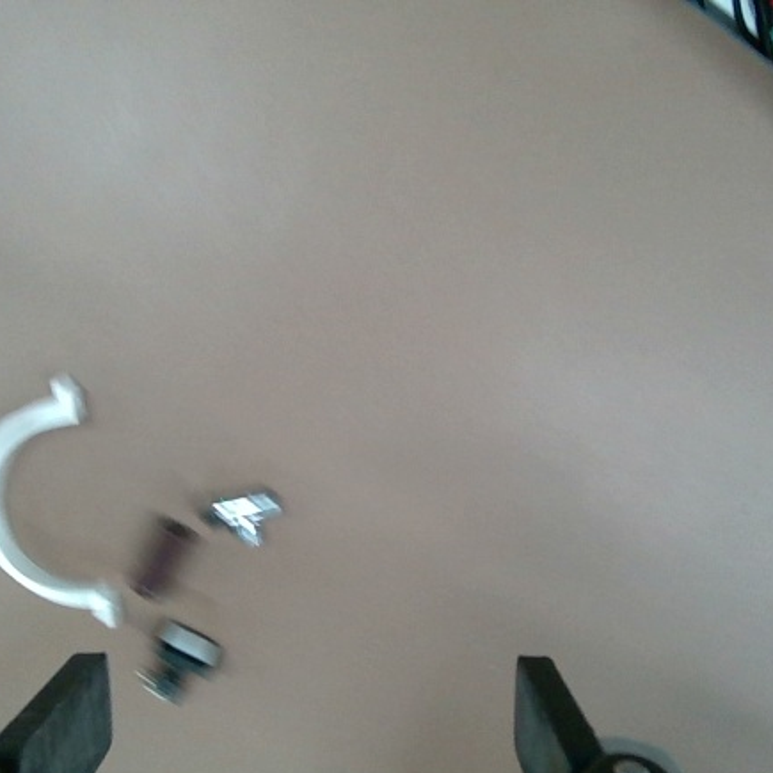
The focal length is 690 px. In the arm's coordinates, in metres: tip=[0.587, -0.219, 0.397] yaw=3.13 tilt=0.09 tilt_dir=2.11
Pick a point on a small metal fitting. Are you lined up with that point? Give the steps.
Small metal fitting: at (185, 653)
Going straight down, the gripper lands at: (320, 430)
Error right in the image ≈ -0.115 m
Error up in the image ≈ -0.178 m
Image right, in the arm's axes = (cos(yaw), sin(yaw)) = (cos(3.13), sin(3.13)) = (-1.000, 0.012)
Image up, in the arm's axes = (-sin(yaw), cos(yaw)) = (-0.012, -1.000)
Move = error right × image right + error up × image up = -0.115 × (-1.000, 0.012) + (-0.178) × (-0.012, -1.000) = (0.117, 0.177) m
New position = tip + move = (0.587, -0.219) + (0.117, 0.177) = (0.704, -0.042) m
Distance to move = √(0.117² + 0.177²) = 0.212 m
Lined up (within 0.02 m)? 0.212 ≥ 0.02, so no
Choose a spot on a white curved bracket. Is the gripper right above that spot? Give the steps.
White curved bracket: at (63, 409)
Going straight down, the gripper lands at: (320, 430)
Error right in the image ≈ -0.200 m
Error up in the image ≈ 0.024 m
Image right, in the arm's axes = (cos(yaw), sin(yaw)) = (cos(3.13), sin(3.13)) = (-1.000, 0.012)
Image up, in the arm's axes = (-sin(yaw), cos(yaw)) = (-0.012, -1.000)
Move = error right × image right + error up × image up = -0.200 × (-1.000, 0.012) + 0.024 × (-0.012, -1.000) = (0.200, -0.026) m
New position = tip + move = (0.587, -0.219) + (0.200, -0.026) = (0.787, -0.245) m
Distance to move = √(0.200² + (-0.026)²) = 0.202 m
Lined up (within 0.02 m)? 0.202 ≥ 0.02, so no
